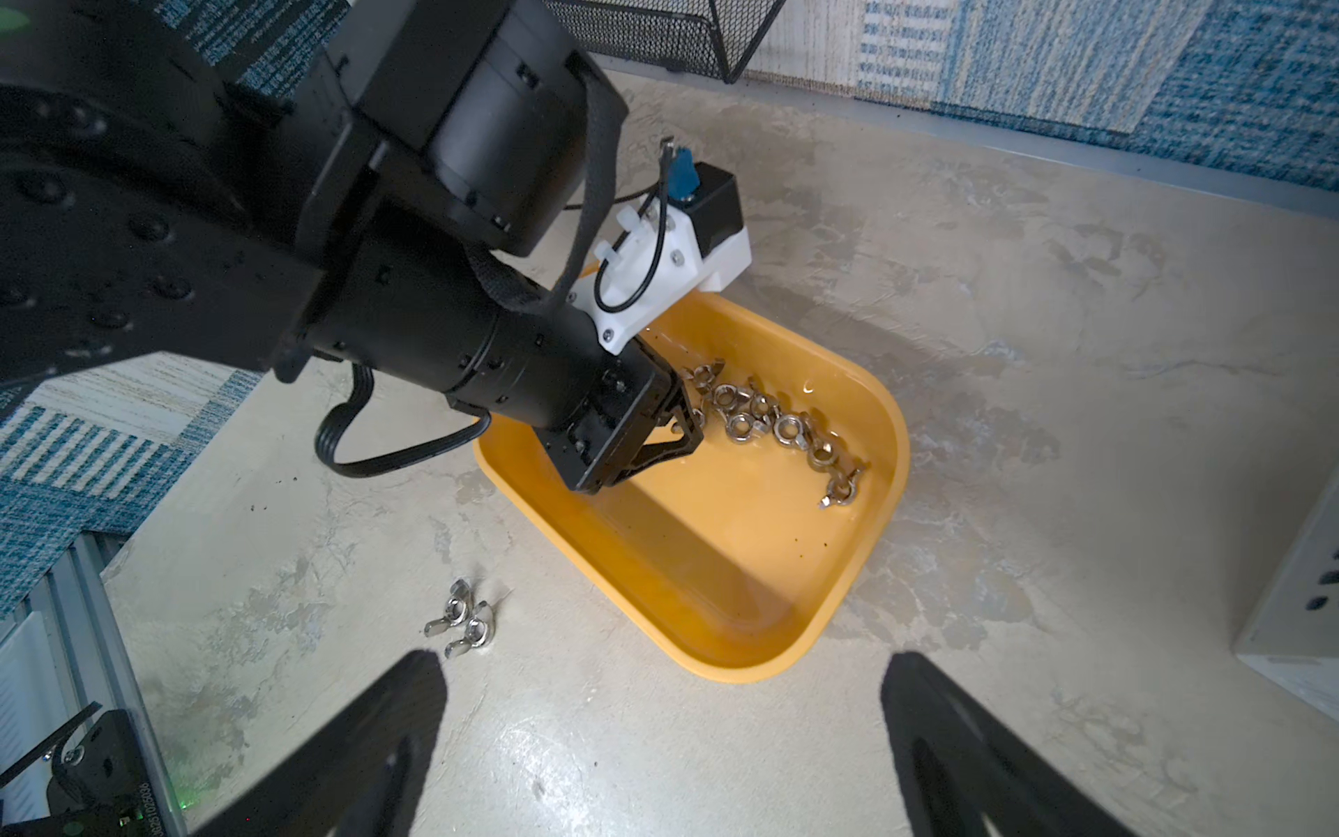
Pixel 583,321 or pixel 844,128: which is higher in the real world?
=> pixel 583,321
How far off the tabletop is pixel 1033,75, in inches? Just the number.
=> 0.8
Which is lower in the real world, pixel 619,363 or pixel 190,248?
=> pixel 619,363
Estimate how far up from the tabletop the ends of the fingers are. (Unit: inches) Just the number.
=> 7.9
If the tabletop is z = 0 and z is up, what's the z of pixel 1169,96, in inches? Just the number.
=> 0.7
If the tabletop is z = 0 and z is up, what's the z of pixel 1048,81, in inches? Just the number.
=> 0.7
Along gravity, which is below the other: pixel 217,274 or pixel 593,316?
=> pixel 593,316
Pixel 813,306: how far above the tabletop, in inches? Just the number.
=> 0.0
